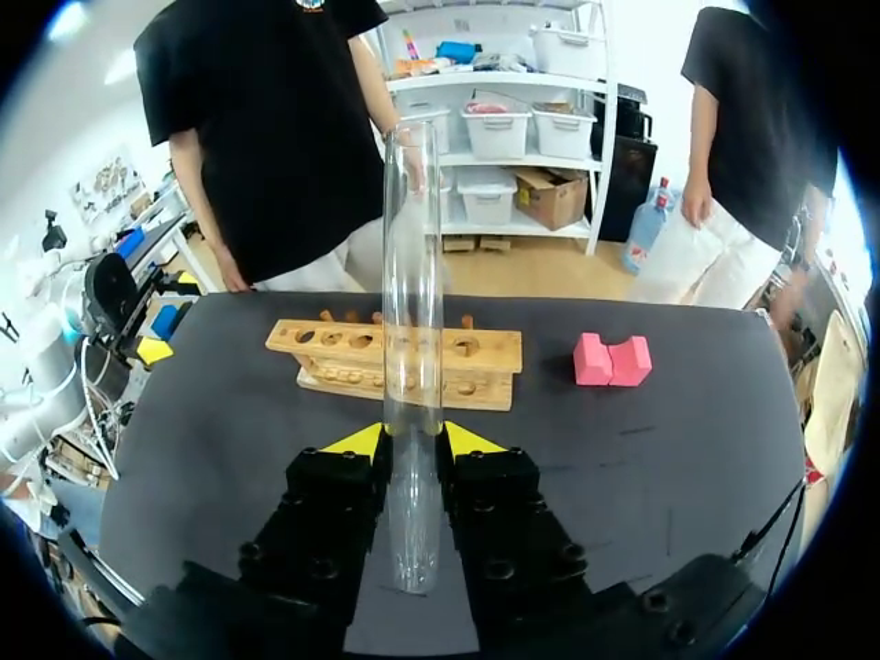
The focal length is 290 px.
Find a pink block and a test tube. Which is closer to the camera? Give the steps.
Pink block: pixel (630, 358), depth ≈ 24.7 cm
Test tube: pixel (414, 241), depth ≈ 10.1 cm
Comparison: 10.1 < 24.7
Closer: test tube
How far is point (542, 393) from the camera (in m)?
0.277
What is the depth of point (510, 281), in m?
1.460
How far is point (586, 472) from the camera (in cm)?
21.5
